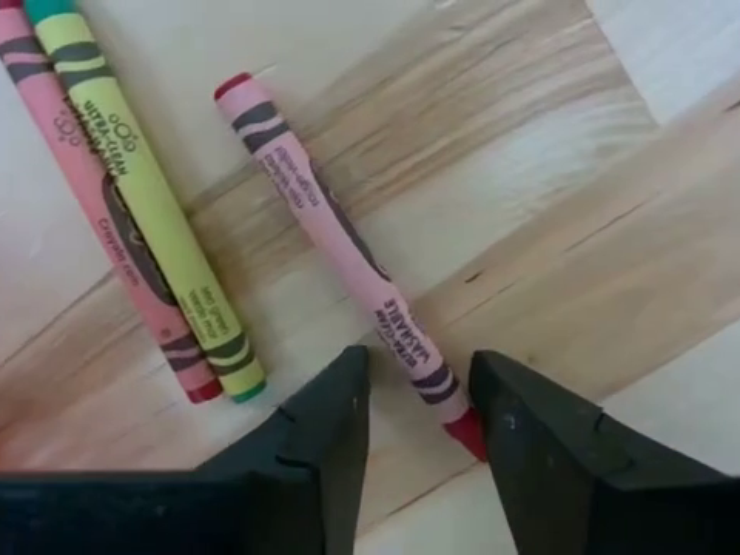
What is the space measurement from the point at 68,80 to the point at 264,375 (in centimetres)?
6.7

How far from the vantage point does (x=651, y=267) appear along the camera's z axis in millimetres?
99

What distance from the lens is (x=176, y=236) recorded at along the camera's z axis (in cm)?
9.8

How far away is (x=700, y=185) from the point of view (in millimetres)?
94

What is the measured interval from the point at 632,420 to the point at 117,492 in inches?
4.21

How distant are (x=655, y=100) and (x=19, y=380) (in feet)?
0.48

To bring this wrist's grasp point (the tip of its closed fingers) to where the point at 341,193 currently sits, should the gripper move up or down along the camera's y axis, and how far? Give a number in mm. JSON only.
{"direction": "up", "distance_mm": 37}

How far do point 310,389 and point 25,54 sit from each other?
0.08 metres

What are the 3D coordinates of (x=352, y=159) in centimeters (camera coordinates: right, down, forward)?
(-0.3, -2.3, 9.7)

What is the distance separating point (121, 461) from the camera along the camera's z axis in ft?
0.40

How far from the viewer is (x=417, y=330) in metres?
0.10

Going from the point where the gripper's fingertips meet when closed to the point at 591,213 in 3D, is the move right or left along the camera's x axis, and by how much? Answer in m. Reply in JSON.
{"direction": "right", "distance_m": 0.031}

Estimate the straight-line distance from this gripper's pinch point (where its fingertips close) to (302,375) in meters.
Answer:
0.03

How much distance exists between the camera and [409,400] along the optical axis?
0.11 metres

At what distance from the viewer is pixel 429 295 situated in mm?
104

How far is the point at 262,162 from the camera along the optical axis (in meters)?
0.09

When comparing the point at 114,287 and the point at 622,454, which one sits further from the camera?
the point at 114,287

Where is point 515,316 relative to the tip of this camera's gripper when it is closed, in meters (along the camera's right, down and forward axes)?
(0.018, -0.012, -0.005)

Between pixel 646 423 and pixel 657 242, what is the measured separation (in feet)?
0.13

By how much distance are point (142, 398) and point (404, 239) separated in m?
0.07

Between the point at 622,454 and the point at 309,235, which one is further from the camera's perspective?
the point at 309,235

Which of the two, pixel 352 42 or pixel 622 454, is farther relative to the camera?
pixel 352 42

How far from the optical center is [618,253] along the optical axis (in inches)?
3.88

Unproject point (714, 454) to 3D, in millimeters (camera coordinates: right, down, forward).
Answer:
(78, 40, 109)

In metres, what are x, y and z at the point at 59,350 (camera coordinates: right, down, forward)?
(-0.070, 0.017, 0.113)
